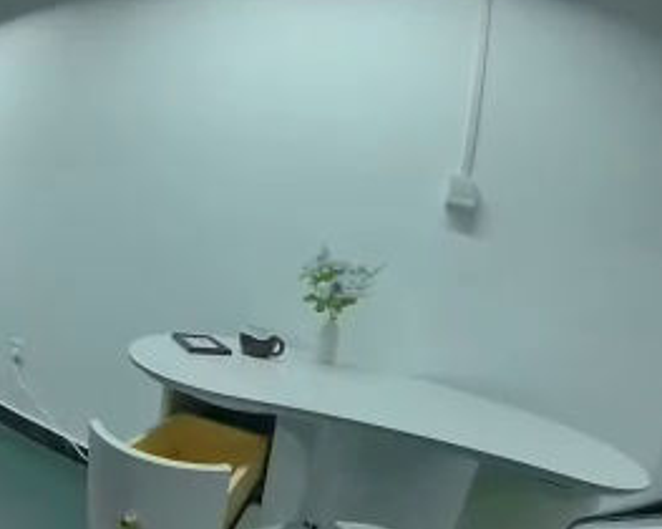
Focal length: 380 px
From the camera's viewpoint, is the spot at (1, 119) closer in than the spot at (217, 293)?
Options: No | Yes
No
Guess how far the spot at (69, 520) is from the lens.
Options: 3.1 ft | 6.4 ft | 13.2 ft
3.1 ft
How far off is the spot at (539, 44) from whoever took this picture?
Options: 2.3 ft | 3.9 ft
3.9 ft
Which of the spot at (497, 134) and the spot at (119, 197) is the camera farther from?
Options: the spot at (119, 197) | the spot at (497, 134)
the spot at (119, 197)
Depth reading at the spot at (39, 449)?
Options: 4.2 ft | 2.3 ft
4.2 ft
Could you work out the distance between the spot at (217, 293) and the spot at (69, 520)?
Options: 3.2 ft | 4.9 ft
3.2 ft
